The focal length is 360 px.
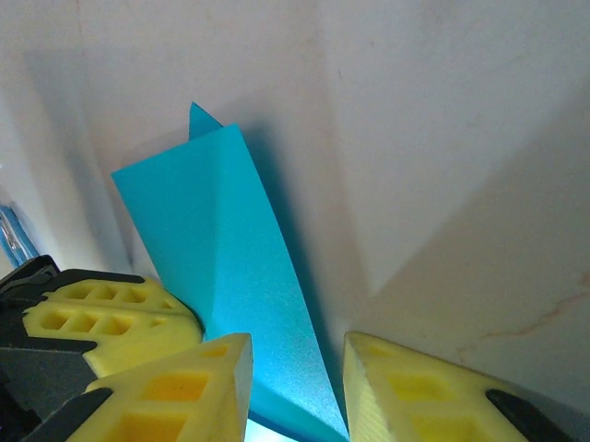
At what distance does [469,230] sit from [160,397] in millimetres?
66

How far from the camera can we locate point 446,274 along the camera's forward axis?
6.6cm

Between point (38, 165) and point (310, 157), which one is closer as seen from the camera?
point (310, 157)

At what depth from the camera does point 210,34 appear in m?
0.085

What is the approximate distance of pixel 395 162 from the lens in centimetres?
6.5

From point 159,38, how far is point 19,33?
12.9 cm

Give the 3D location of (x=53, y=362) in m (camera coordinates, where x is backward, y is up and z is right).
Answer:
(-0.124, -0.049, -0.083)

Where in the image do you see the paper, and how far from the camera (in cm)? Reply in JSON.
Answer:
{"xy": [212, 230], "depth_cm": 11.2}

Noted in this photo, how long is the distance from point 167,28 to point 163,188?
49 millimetres

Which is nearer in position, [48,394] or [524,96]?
[524,96]

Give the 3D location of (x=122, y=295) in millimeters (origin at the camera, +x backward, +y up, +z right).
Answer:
(-155, -32, -73)

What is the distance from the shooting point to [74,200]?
222mm

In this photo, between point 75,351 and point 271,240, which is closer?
point 271,240

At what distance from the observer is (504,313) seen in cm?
6.2

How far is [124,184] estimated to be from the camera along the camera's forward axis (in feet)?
0.464

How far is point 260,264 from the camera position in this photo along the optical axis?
101mm

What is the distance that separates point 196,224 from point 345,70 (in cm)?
7.2

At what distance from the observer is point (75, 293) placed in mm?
155
